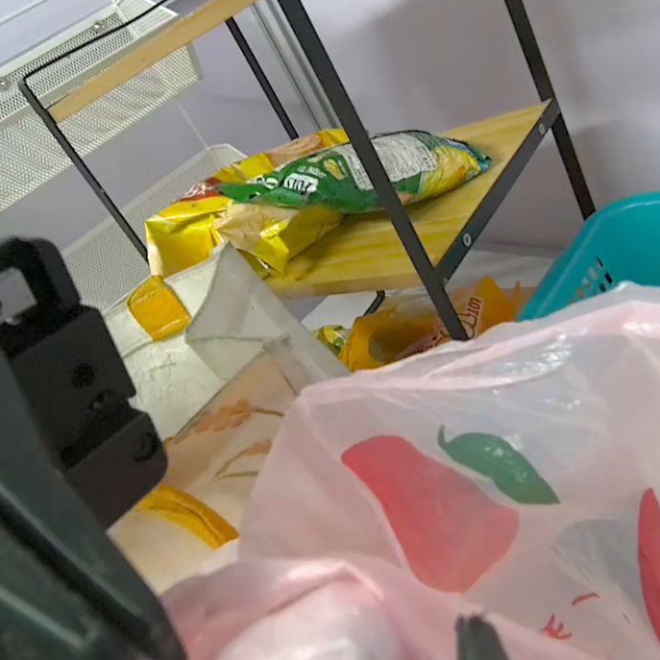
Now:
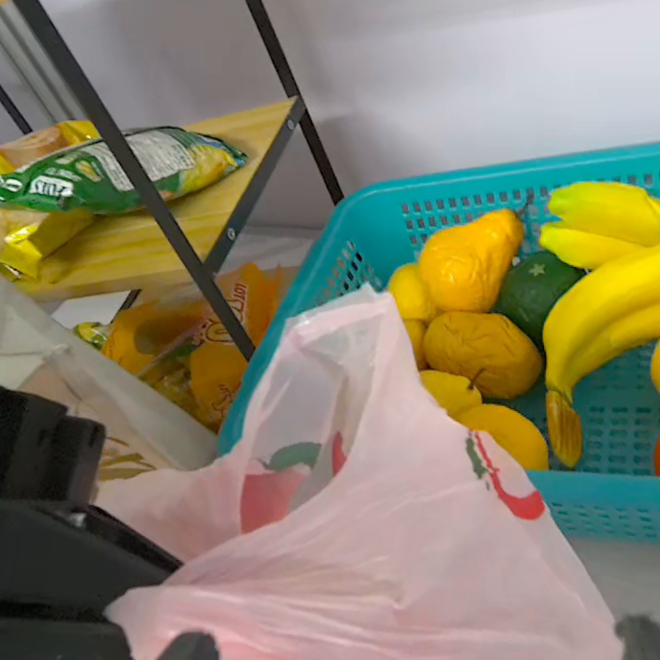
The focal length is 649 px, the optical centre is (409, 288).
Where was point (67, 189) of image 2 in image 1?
[313, 185]
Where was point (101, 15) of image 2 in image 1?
[369, 35]
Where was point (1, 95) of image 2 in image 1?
[281, 113]
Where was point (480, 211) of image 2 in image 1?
out of view
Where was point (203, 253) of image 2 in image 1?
[435, 257]
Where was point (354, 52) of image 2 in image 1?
[620, 50]
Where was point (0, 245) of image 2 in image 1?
[254, 239]
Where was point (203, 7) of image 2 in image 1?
[465, 21]
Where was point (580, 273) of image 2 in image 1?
out of view
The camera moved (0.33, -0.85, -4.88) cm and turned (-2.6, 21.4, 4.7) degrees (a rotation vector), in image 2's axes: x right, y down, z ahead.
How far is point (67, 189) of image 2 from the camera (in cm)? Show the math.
Same point in image 1: (313, 185)
Lens distortion: small, but non-square pixels can throw off triangulation
Depth ≈ 38.6 cm
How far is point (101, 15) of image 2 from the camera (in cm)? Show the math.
Same point in image 1: (369, 35)
Lens distortion: small, but non-square pixels can throw off triangulation
Depth ≈ 69.1 cm
